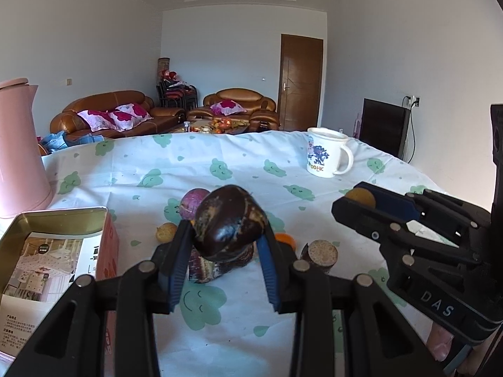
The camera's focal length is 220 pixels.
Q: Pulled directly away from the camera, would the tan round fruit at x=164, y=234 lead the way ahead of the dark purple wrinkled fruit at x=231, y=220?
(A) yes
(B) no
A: (A) yes
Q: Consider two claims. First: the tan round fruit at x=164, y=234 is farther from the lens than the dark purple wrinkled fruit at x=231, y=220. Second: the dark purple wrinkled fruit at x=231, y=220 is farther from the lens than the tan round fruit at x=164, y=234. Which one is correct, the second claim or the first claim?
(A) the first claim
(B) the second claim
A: (A) the first claim
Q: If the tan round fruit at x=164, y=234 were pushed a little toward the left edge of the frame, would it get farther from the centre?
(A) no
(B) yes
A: (B) yes
